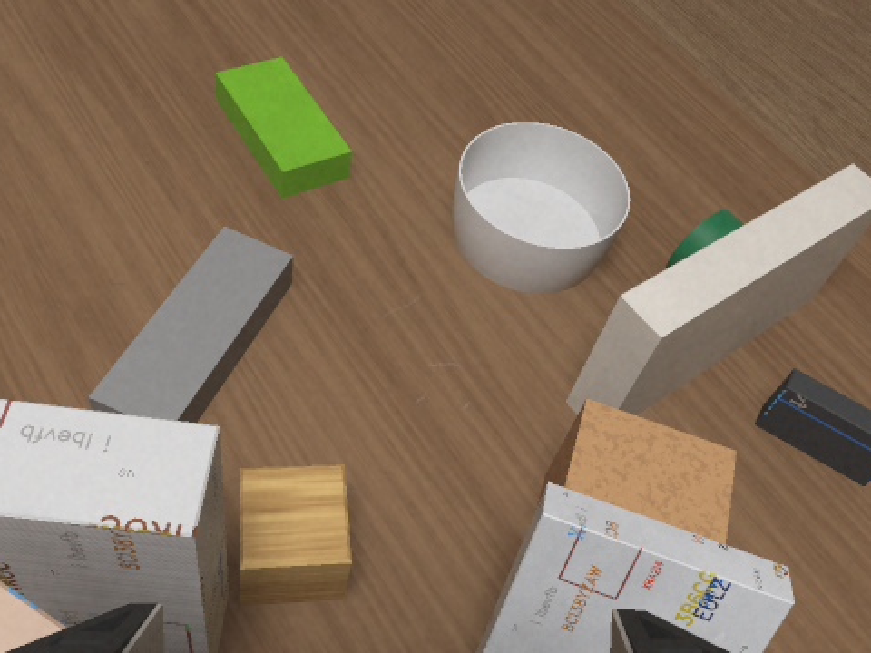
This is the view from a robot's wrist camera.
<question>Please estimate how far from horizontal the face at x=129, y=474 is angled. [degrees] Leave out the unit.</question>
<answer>0</answer>
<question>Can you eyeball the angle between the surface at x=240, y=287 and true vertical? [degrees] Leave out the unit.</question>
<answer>90</answer>
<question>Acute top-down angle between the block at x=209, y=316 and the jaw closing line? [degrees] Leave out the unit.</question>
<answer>69</answer>
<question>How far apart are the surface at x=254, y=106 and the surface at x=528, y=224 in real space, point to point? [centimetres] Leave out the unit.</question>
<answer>16.0</answer>
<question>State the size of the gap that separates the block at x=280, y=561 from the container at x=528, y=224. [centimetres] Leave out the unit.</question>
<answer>14.6</answer>
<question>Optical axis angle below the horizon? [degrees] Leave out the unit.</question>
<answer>52</answer>
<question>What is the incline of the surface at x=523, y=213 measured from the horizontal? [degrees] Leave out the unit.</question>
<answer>0</answer>
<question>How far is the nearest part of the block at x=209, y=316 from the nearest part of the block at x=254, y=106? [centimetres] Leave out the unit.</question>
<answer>4.8</answer>
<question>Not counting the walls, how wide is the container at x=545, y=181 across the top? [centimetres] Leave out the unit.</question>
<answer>8.7</answer>
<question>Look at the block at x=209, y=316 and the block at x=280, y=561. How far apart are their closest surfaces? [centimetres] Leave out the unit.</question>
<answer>3.8</answer>
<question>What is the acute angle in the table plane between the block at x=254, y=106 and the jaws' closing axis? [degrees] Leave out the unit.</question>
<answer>57</answer>
